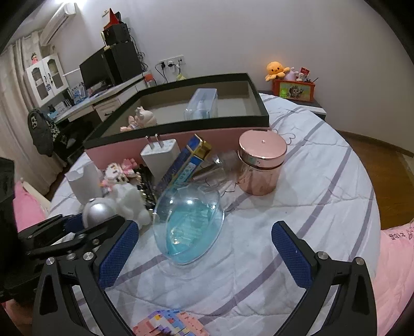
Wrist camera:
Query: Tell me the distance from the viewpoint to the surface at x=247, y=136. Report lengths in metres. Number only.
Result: 0.140
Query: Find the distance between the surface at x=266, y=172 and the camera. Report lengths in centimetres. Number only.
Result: 13.0
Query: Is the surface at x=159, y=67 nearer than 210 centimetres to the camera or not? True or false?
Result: true
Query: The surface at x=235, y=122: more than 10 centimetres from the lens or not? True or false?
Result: true
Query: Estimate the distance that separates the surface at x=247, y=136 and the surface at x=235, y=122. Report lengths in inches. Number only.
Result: 1.1
